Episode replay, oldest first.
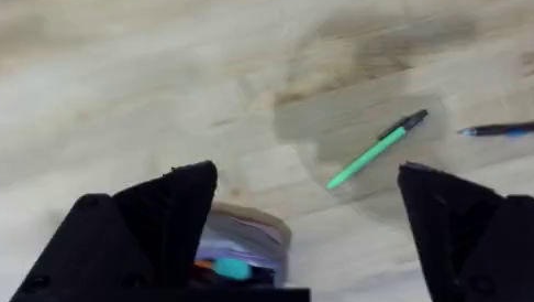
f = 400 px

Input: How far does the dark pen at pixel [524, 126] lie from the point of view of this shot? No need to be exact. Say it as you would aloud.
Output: Four hundred forty millimetres.
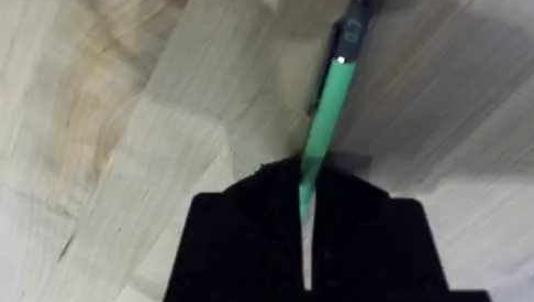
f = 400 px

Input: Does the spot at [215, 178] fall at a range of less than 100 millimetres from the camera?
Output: No.
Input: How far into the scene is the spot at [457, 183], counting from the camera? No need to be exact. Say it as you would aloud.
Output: One hundred ninety-five millimetres.
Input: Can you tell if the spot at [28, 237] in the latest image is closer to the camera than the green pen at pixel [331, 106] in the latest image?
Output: No.
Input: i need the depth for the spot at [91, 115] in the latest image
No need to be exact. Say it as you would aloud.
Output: Two hundred five millimetres.
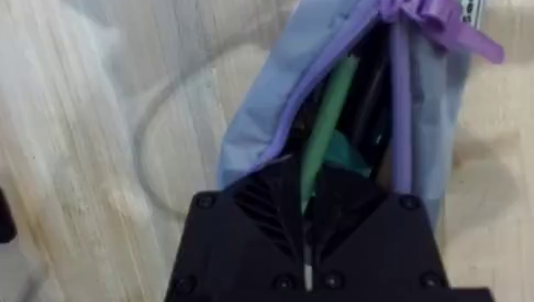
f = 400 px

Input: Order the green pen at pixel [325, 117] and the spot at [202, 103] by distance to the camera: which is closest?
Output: The green pen at pixel [325, 117].
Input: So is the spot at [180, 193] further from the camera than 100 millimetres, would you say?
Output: Yes.
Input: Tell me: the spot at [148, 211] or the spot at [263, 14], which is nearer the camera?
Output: The spot at [263, 14].
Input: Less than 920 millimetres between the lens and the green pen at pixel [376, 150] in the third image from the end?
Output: Yes.
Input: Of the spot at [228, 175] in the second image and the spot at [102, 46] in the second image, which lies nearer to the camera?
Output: The spot at [102, 46] in the second image.
